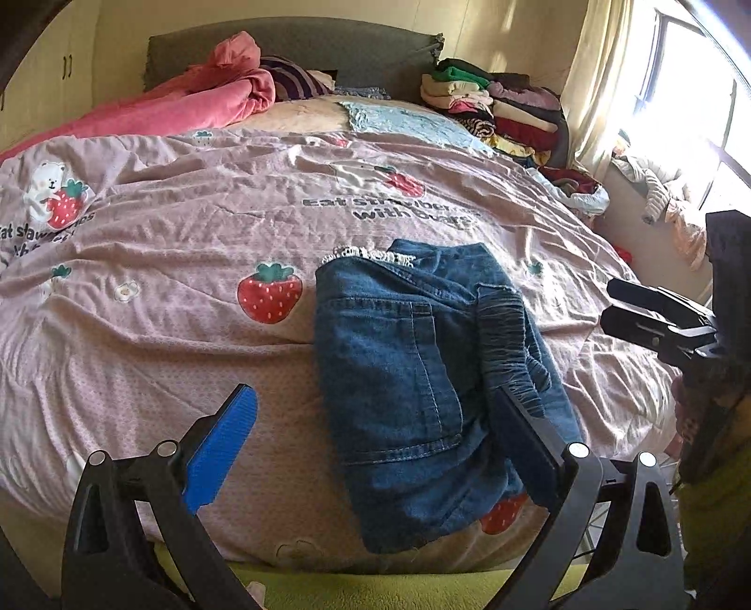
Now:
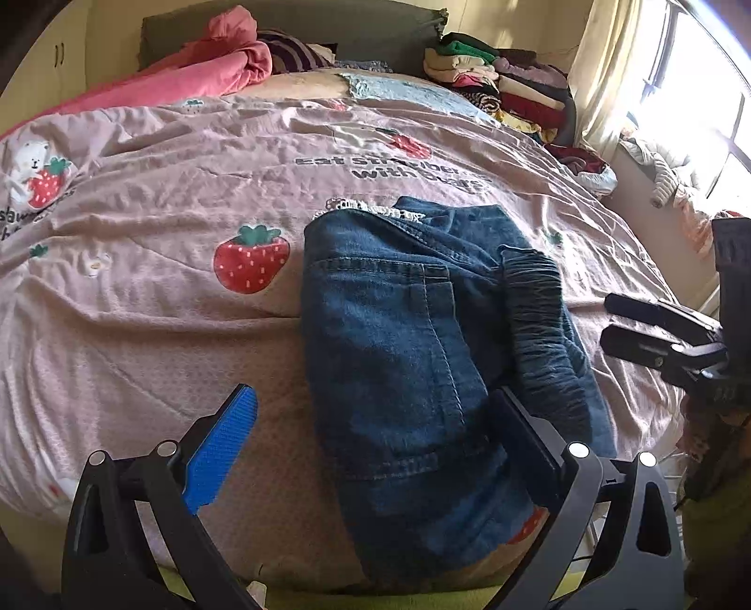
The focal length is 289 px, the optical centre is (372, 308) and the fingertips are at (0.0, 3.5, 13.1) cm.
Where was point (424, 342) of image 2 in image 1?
[411, 363]
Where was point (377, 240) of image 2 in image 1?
[375, 283]
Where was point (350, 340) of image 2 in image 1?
[354, 362]
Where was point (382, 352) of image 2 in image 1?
[379, 370]
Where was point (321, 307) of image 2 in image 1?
[332, 337]
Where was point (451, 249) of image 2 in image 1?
[436, 288]
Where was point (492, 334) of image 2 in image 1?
[466, 356]
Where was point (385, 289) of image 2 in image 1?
[382, 322]
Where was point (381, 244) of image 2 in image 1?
[378, 286]
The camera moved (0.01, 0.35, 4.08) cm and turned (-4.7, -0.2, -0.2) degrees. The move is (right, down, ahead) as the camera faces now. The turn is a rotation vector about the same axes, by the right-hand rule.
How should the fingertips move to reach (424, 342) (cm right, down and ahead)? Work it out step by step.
Match in image 1: (411, 363)
Lens distortion: small
Without the rotation = (411, 363) rotated by (4.7, 0.2, 0.2) degrees = (411, 339)
Disparity in x = 411 − 424 = -13 px
Pixels from centre = 411 − 372 = 39 px
Depth = (focal length × move right − pixels from centre × move ahead) ÷ disparity = (289 × 0.01 − 39 × 4.08) ÷ (-13) = (2.89 − 159.12) ÷ (-13) = -156.23 ÷ (-13) = 12.0 cm
Right of the camera = (x − centre x) × depth ÷ focal length = (424 − 372) × 12.0 ÷ 289 = 2.2 cm
Down from the camera = (y − centre y) × depth ÷ focal length = (342 − 308) × 12.0 ÷ 289 = 1.4 cm
Offset = (right, down, depth) − fingertips = (2.2, 1.4, 12.0) − (0.0, 3.5, 13.1) = (2.2, -2.1, -1.1) cm
Between the fingers? no
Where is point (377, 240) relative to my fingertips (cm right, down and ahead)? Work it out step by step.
Match in image 1: (375, 283)
Lens distortion: small
Without the rotation = (375, 283) rotated by (4.7, 0.2, 0.2) degrees = (376, 259)
Disparity in y = 259 − 240 = 19 px
Pixels from centre = 259 − 308 = -49 px
Depth = (focal length × move down − pixels from centre × move ahead) ÷ disparity = (289 × 0.35 − (-49) × 4.08) ÷ 19 = (101.15 − (-199.92)) ÷ 19 = 301.07 ÷ 19 = 15.8 cm
Right of the camera = (x − centre x) × depth ÷ focal length = (377 − 372) × 15.8 ÷ 289 = 0.3 cm
Down from the camera = (y − centre y) × depth ÷ focal length = (240 − 308) × 15.8 ÷ 289 = -3.7 cm
Offset = (right, down, depth) − fingertips = (0.3, -3.7, 15.8) − (0.0, 3.5, 13.1) = (0.3, -7.2, 2.7) cm
Between the fingers? no
